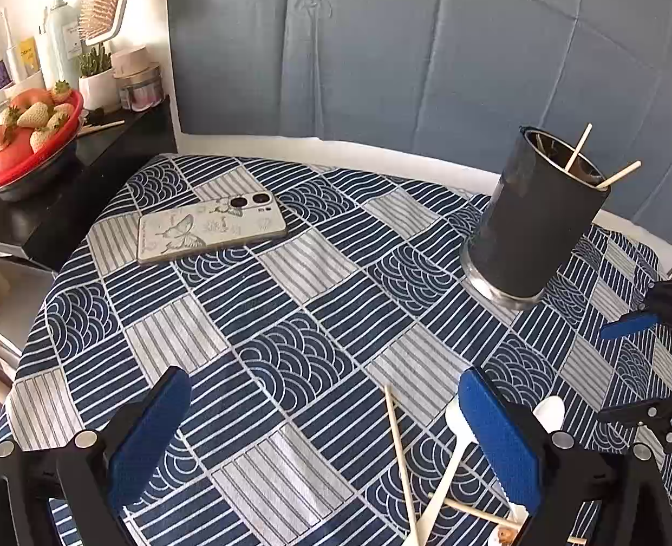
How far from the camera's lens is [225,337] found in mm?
263

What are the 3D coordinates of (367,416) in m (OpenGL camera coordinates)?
(0.025, -0.108, -0.236)

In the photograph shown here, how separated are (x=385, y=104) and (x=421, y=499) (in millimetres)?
472

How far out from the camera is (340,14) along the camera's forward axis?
1.109 feet

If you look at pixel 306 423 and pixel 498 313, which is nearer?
pixel 306 423

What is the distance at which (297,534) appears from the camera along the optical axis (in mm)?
171

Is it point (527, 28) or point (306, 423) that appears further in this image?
point (527, 28)

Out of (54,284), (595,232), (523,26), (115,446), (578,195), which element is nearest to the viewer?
(115,446)

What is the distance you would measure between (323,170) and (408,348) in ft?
0.873

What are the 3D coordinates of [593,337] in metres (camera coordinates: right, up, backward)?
(0.313, -0.076, -0.310)

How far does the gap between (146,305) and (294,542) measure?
23.4cm

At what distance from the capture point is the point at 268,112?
459 millimetres

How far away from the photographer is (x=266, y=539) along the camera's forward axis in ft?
0.543

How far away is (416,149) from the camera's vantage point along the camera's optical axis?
487 mm

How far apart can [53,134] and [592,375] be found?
0.641 metres

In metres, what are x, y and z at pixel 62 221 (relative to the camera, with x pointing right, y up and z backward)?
(-0.299, 0.058, -0.271)

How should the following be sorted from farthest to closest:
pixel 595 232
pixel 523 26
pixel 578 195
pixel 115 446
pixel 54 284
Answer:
pixel 595 232 > pixel 523 26 > pixel 54 284 > pixel 578 195 > pixel 115 446

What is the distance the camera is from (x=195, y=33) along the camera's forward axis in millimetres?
359

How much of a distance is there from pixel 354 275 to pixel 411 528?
9.10 inches

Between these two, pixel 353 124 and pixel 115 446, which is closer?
pixel 115 446

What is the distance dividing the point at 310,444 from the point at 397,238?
0.769ft

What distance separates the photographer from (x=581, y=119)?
1.261 feet

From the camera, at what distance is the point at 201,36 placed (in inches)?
14.29
